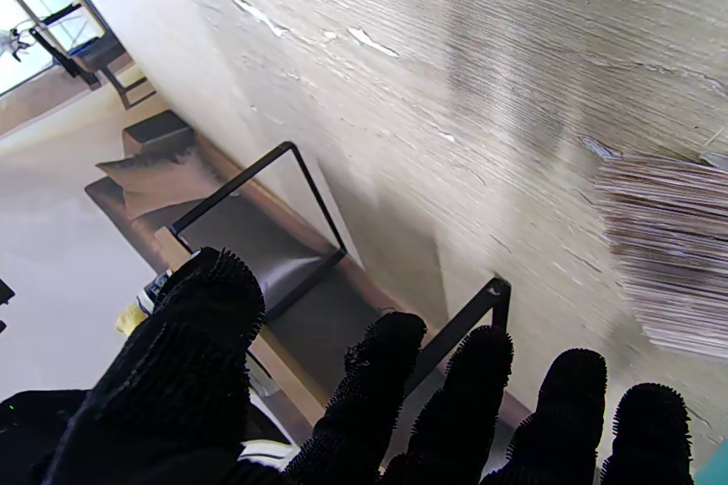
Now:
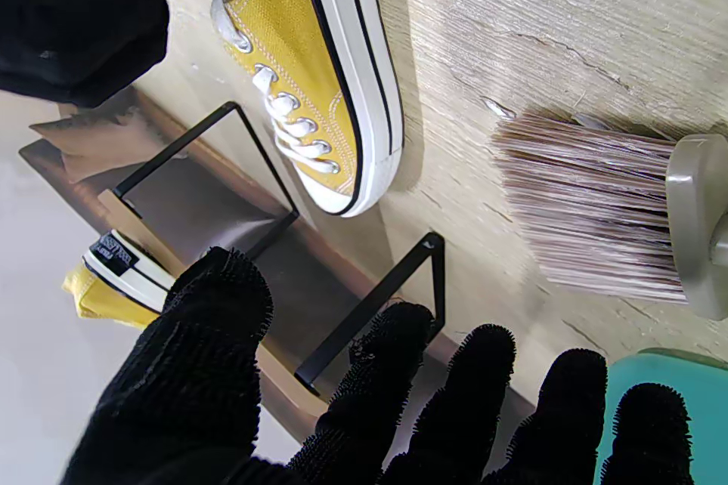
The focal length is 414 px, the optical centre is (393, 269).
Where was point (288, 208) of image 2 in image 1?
[336, 246]
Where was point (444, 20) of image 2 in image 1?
[542, 51]
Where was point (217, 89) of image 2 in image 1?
[274, 130]
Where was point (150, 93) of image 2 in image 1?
[208, 134]
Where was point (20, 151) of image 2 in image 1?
[86, 188]
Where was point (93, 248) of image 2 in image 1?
[147, 288]
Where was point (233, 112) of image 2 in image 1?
[289, 152]
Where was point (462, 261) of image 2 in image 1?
[529, 311]
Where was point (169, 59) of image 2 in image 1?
[228, 101]
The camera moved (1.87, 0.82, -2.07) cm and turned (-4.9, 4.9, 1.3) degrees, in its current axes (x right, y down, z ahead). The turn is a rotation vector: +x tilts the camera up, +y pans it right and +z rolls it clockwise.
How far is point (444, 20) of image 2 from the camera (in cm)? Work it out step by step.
In image 1: (542, 51)
Lens distortion: small
Without the rotation = (542, 51) rotated by (4.9, -4.9, -1.3) degrees = (504, 7)
Disparity in x = 504 - 444 = 60 px
Pixels from centre = 504 - 393 = 111 px
Depth = (focal length * move right - pixels from centre * move ahead) / disparity = (414 * 1.87 - 111 * (-2.07)) / 60 = (774.18 - (-229.77)) / 60 = 1003.95 / 60 = 16.7 cm
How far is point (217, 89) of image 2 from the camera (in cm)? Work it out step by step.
In image 1: (274, 130)
Lens distortion: small
Without the rotation = (274, 130) rotated by (4.9, -4.9, -1.3) degrees = (226, 88)
Disparity in x = 226 - 217 = 9 px, too small to triangulate
Depth by eye ≈ 45.9 cm
